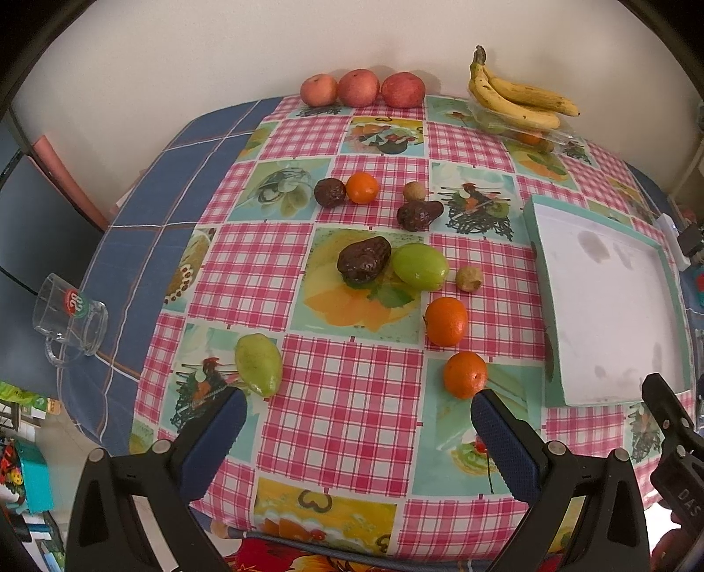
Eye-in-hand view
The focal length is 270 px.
* **camera depth of the orange seen at (465, 370):** 0.183 m
* **width of the green fruit seen at (419, 265) in scene:** 0.049 m
* **estimated 3D distance, the orange seen at (465, 370) to the green fruit seen at (419, 265):** 0.091 m
